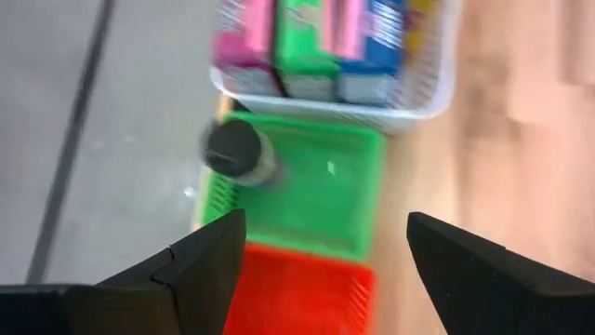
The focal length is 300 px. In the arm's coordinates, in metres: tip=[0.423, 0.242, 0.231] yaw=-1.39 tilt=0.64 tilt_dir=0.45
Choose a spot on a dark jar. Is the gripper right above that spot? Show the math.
Dark jar: pixel (237, 151)
Spot straight below the gripper: (350, 241)
Offset right in the image: about -0.075 m
Offset up in the image: about 0.063 m
Image right, in the arm's axes = (cos(yaw), sin(yaw)) = (cos(-1.39), sin(-1.39)) = (0.180, -0.984)
Image up, in the arm's axes = (-sin(yaw), cos(yaw)) = (0.984, 0.180)
Move = offset right * image right + offset up * image up = -0.075 * (0.180, -0.984) + 0.063 * (0.984, 0.180) = (0.048, 0.085) m
Target = tip + move = (0.423, 0.242) + (0.048, 0.085) = (0.471, 0.327) m
Length of the move = sqrt(0.048^2 + 0.085^2) = 0.098 m
Lined up (within 0.02 m)? 0.098 >= 0.02, so no
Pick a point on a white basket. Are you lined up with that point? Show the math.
White basket: pixel (409, 97)
Spot straight below the gripper: (350, 241)
Offset right in the image: about 0.063 m
Offset up in the image: about 0.128 m
Image right, in the arm's axes = (cos(yaw), sin(yaw)) = (cos(-1.39), sin(-1.39)) = (0.180, -0.984)
Image up, in the arm's axes = (-sin(yaw), cos(yaw)) = (0.984, 0.180)
Move = offset right * image right + offset up * image up = 0.063 * (0.180, -0.984) + 0.128 * (0.984, 0.180) = (0.137, -0.039) m
Target = tip + move = (0.423, 0.242) + (0.137, -0.039) = (0.560, 0.203) m
Length of the move = sqrt(0.137^2 + (-0.039)^2) = 0.142 m
Lined up (within 0.02 m)? 0.142 >= 0.02, so no
